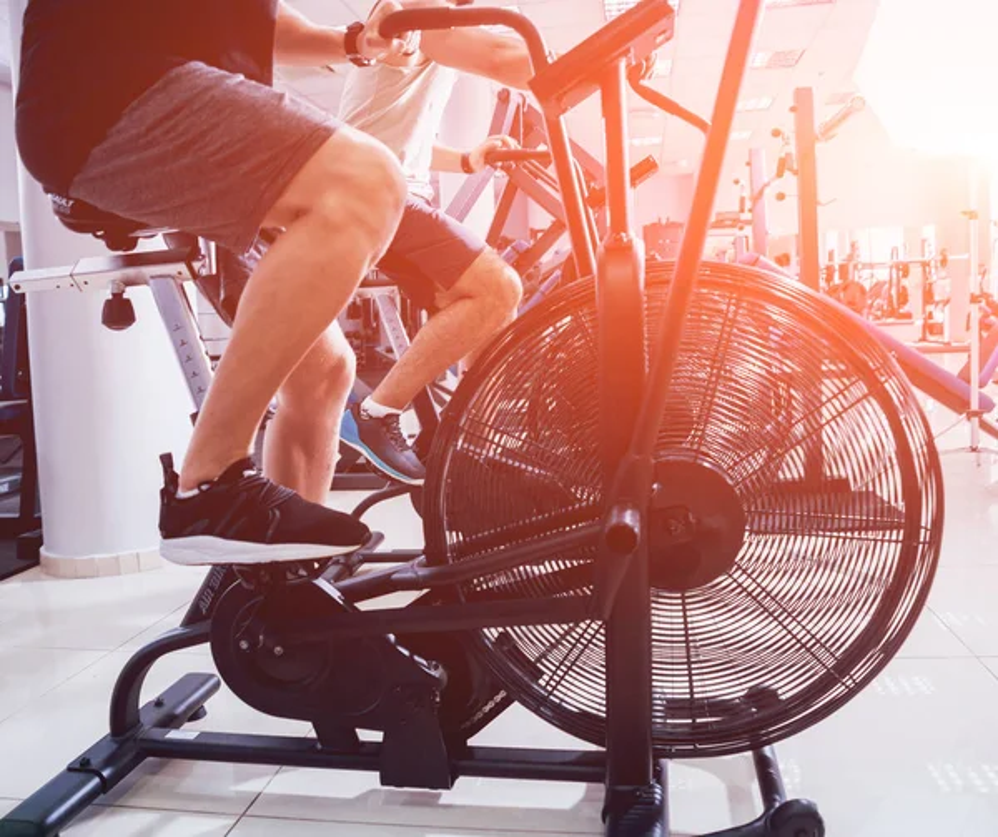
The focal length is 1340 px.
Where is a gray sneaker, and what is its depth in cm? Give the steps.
Pixel: (381, 445)
Opposite edges: (345, 413), (421, 481)
Apparent span = √((421 − 345)² + (481 − 413)²) = 102 px
Actual span ≈ 23.5 cm
Depth = focal length × actual span / apparent span = 1340 × 23.5 / 102 = 308.7 cm
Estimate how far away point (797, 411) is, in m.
1.797
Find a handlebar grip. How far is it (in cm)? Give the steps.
Pixel: (519, 157)
Opposite edges: (486, 157), (549, 155)
Apparent span = √((549 − 486)² + (157 − 155)²) = 63 px
Actual span ≈ 12.9 cm
Depth = focal length × actual span / apparent span = 1340 × 12.9 / 63 = 274.4 cm
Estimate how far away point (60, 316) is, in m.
3.407
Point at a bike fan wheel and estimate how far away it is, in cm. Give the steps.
Pixel: (724, 463)
Opposite edges: (429, 473), (938, 543)
Apparent span = √((938 − 429)² + (543 − 473)²) = 514 px
Actual span ≈ 69.3 cm
Depth = focal length × actual span / apparent span = 1340 × 69.3 / 514 = 180.7 cm
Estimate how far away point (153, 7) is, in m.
1.809
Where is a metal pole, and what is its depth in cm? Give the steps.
Pixel: (612, 446)
Opposite edges: (617, 67), (617, 801)
Apparent span = 801 − 67 = 734 px
Actual span ≈ 95.3 cm
Depth = focal length × actual span / apparent span = 1340 × 95.3 / 734 = 174.0 cm
